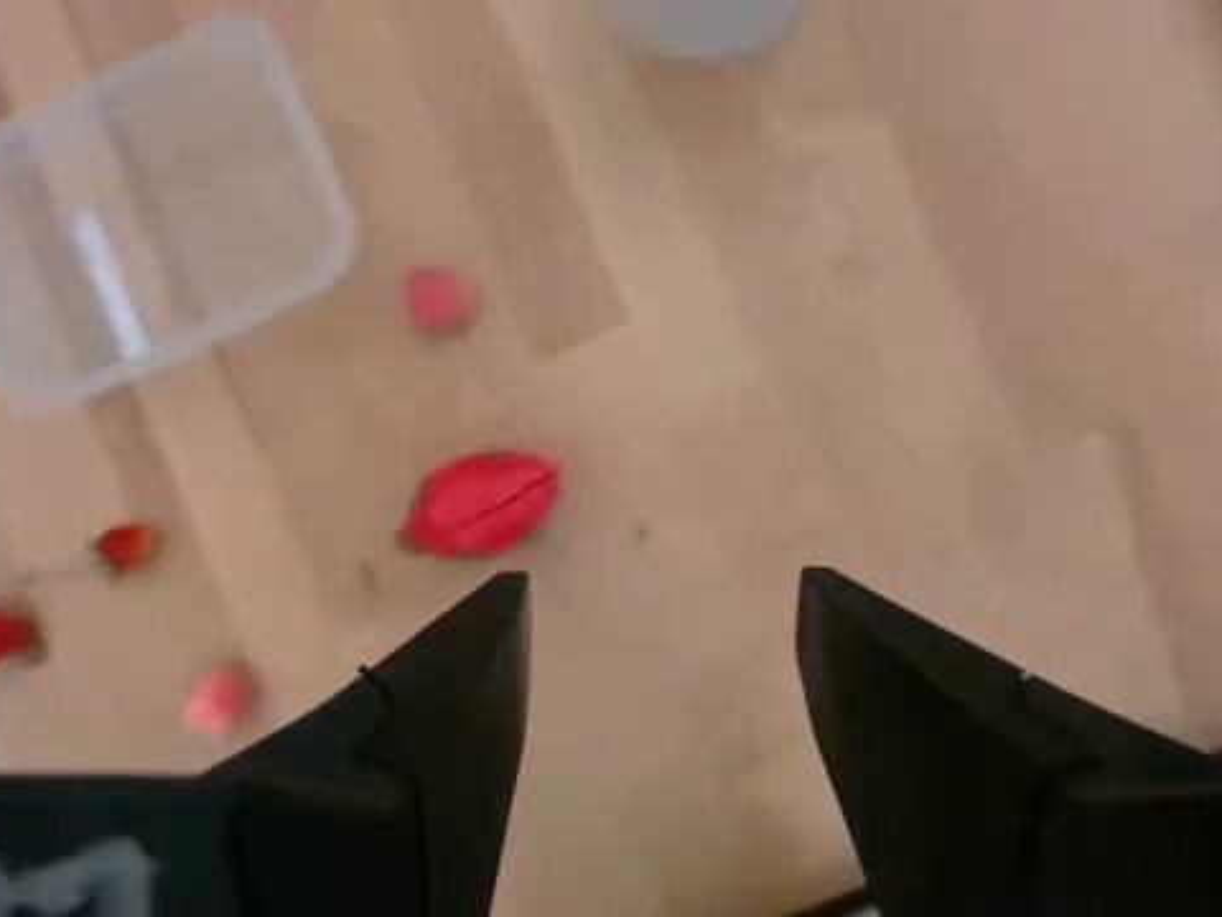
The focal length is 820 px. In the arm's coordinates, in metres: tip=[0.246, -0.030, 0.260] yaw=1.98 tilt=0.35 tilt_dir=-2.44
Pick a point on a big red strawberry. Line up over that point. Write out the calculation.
Big red strawberry: pixel (482, 500)
Spot straight below the gripper: (667, 487)
Error right in the image ~ -0.077 m
Error up in the image ~ -0.004 m
Image right, in the arm's axes = (cos(yaw), sin(yaw)) = (cos(1.98), sin(1.98)) = (-0.398, 0.917)
Image up, in the arm's axes = (-sin(yaw), cos(yaw)) = (-0.917, -0.398)
Move = error right * image right + error up * image up = -0.077 * (-0.398, 0.917) + (-0.004) * (-0.917, -0.398) = (0.034, -0.069) m
New position = tip + move = (0.246, -0.030) + (0.034, -0.069) = (0.280, -0.099) m
Distance to move = sqrt(0.034**2 + (-0.069)**2) = 0.077 m
Lined up already (within 0.02 m)? 0.077 >= 0.02, so no
